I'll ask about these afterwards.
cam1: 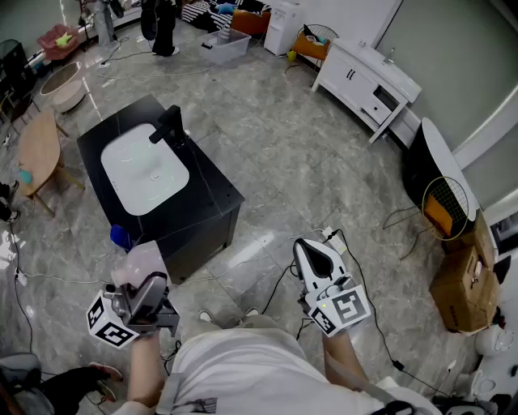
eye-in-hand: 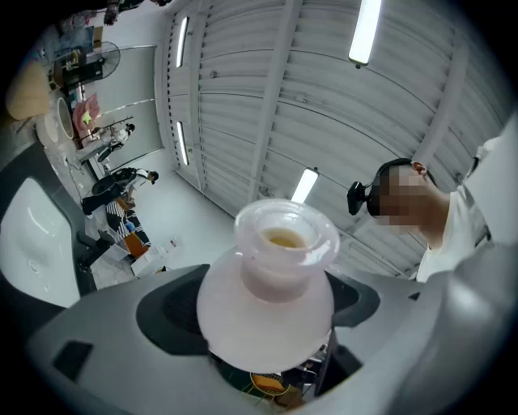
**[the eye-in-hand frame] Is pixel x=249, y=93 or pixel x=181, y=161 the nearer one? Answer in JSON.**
{"estimate": "pixel x=249, y=93"}

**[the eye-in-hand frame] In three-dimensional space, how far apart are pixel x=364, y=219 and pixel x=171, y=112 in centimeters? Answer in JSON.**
{"estimate_cm": 534}

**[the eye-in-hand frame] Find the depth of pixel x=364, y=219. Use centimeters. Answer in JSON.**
{"estimate_cm": 152}

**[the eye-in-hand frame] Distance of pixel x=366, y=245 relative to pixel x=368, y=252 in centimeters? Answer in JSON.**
{"estimate_cm": 20}

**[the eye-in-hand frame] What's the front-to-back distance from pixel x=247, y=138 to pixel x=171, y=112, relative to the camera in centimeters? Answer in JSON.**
{"estimate_cm": 70}

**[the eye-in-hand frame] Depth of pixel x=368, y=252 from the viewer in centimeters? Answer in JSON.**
{"estimate_cm": 175}

